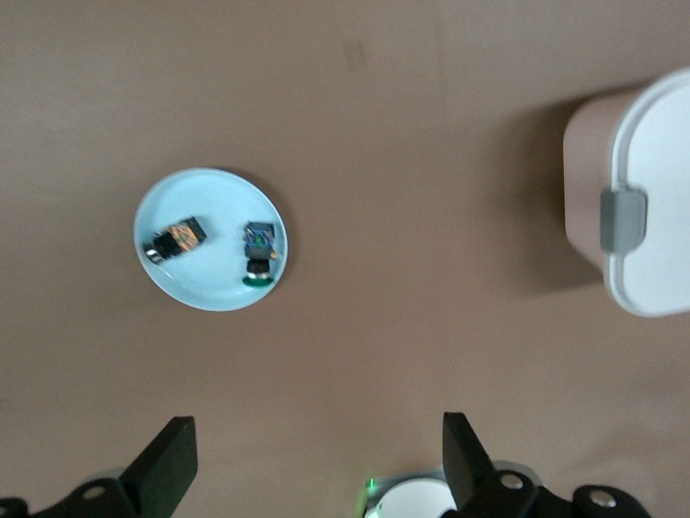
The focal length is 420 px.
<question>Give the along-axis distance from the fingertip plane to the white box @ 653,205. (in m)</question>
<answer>0.227 meters</answer>
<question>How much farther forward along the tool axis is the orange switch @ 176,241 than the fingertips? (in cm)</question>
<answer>34.8 centimeters</answer>
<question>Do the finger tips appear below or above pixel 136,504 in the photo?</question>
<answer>above</answer>
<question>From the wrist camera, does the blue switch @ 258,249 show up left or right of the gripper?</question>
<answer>left</answer>
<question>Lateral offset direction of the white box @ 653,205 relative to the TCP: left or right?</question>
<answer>right</answer>
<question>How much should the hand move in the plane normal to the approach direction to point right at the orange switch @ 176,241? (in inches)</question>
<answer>left by 7.8 inches, up by 2.3 inches</answer>
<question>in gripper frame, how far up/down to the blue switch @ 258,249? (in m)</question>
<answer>up by 0.048 meters</answer>
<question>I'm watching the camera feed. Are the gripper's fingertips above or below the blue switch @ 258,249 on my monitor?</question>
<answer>below</answer>
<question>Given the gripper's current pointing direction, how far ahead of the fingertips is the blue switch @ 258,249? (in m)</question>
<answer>0.352 meters</answer>
